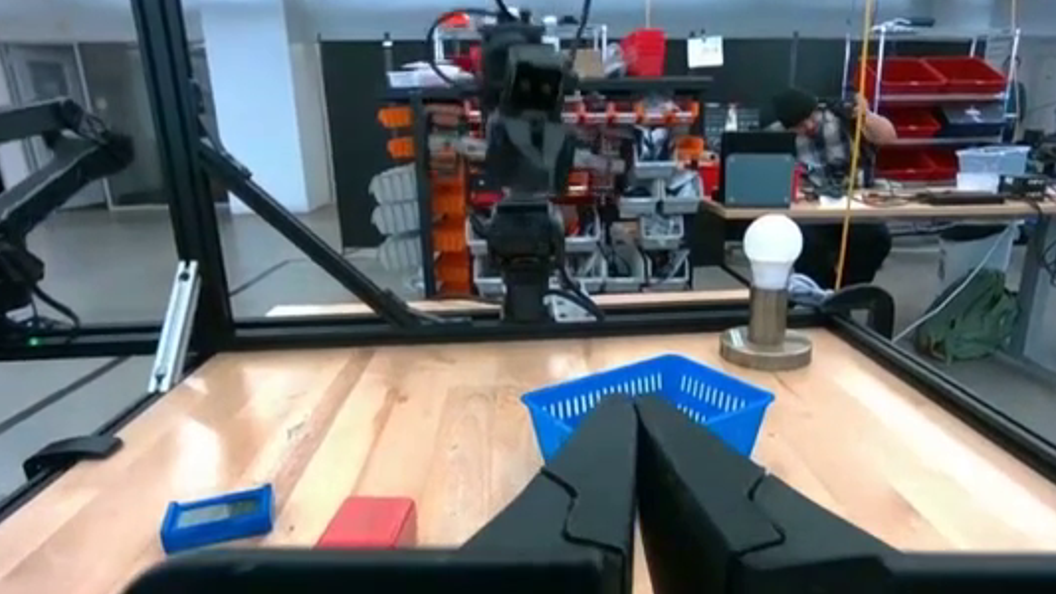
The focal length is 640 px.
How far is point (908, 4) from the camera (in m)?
4.204
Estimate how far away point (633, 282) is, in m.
2.229
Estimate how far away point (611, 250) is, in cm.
229.9
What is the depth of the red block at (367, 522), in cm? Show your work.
Actual span ≈ 4.8 cm
Endpoints: (329, 522), (415, 522)
Apparent span = 415 - 329 = 86 px
Distance from the camera = focal length · actual span / apparent span = 640 · 4.8 / 86 = 35.7 cm
